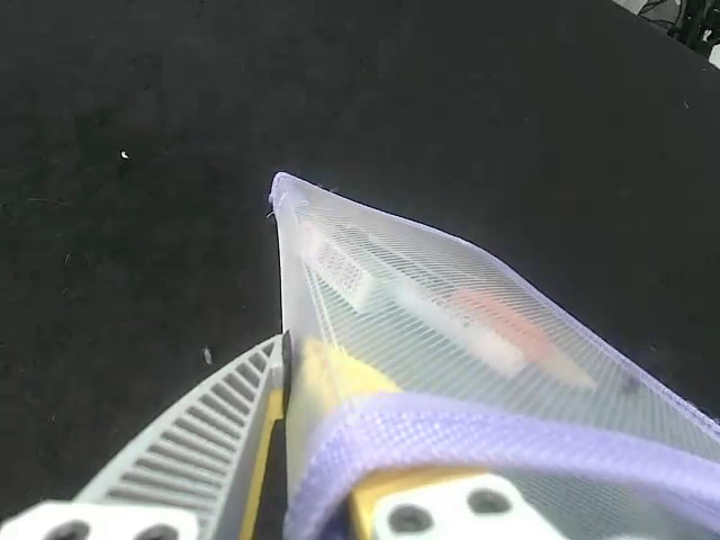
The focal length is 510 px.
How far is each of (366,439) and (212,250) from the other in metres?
0.19

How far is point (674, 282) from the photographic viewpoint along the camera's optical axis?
0.31m

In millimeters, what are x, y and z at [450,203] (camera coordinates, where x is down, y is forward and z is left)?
(-34, 295, -60)

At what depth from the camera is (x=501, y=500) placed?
7.7 centimetres

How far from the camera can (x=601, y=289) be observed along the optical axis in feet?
1.00

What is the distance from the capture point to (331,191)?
28.3 cm

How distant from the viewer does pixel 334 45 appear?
0.969 feet

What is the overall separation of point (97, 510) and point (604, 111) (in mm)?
342

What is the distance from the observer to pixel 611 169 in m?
0.32

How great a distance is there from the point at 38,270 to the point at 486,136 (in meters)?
0.25

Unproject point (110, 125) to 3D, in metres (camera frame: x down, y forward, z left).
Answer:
(-0.071, 0.265, 0.122)

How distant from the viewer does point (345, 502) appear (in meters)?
0.09

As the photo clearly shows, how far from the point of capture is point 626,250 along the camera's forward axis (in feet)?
1.02

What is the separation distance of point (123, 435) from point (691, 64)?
402mm

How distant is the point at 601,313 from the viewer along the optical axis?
0.993 ft

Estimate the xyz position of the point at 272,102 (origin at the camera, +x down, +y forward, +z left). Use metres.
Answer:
(-0.088, 0.284, 0.041)

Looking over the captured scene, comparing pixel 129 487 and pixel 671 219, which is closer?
pixel 129 487

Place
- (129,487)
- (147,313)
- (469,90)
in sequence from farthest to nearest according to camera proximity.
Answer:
1. (469,90)
2. (147,313)
3. (129,487)

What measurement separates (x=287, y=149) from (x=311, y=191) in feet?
0.14

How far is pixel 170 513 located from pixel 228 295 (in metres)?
0.19

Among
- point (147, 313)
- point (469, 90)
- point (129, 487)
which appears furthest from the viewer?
point (469, 90)

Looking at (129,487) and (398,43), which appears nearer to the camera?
(129,487)
